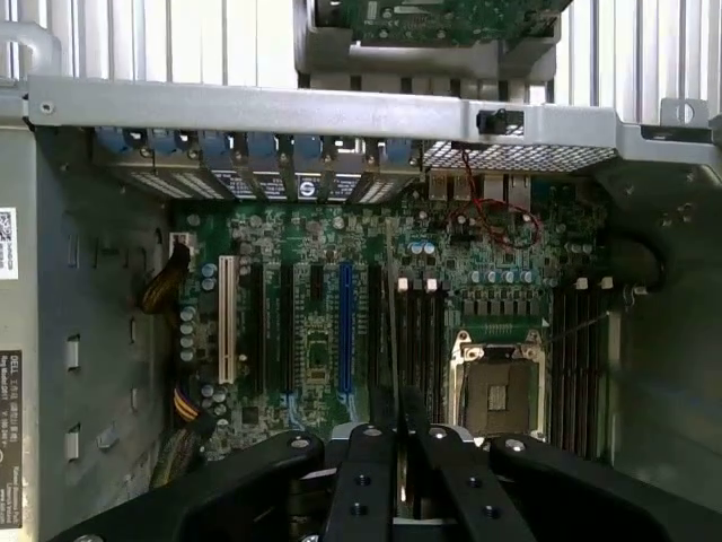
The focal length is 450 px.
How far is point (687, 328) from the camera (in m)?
0.28
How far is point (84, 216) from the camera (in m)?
0.19
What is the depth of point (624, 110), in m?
0.37
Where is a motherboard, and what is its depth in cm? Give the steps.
Position in the image: (314, 304)
Endpoints: (177, 332), (551, 308)
Apparent size = sqrt((551 - 177)^2 + (332 - 308)^2) = 375 px
Real size: about 27.6 cm
Depth = focal length * real size / apparent size = 450 * 27.6 / 375 = 33.1 cm
